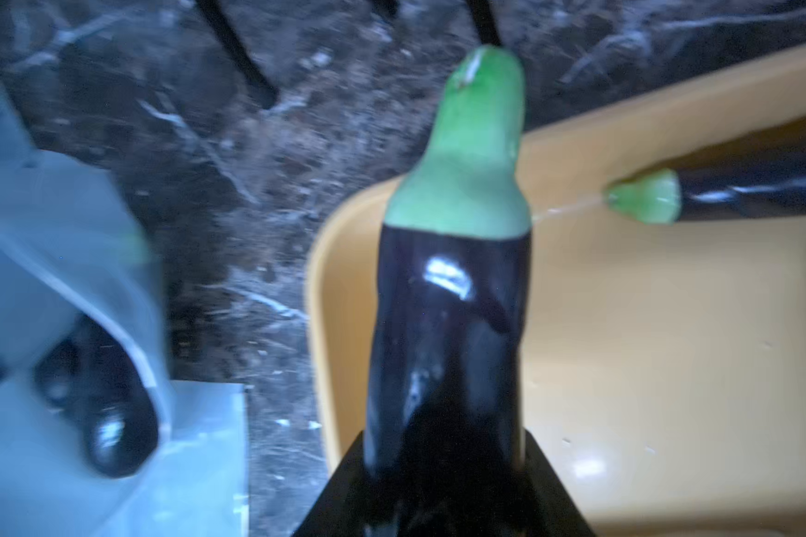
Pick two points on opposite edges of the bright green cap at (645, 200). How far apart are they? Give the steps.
Actual span ≈ 2.7 cm
Opposite edges: (639, 176), (651, 223)
Apparent span = √((651 - 639)² + (223 - 176)²) = 49 px
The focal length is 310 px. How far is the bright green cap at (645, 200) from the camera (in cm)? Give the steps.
Depth = focal length × actual span / apparent span = 310 × 2.7 / 49 = 17.1 cm
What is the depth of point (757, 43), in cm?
19.4
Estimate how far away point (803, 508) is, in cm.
17.5
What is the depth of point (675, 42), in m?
0.203
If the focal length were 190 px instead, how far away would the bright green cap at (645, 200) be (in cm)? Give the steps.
Depth = focal length × actual span / apparent span = 190 × 2.7 / 49 = 10.5 cm
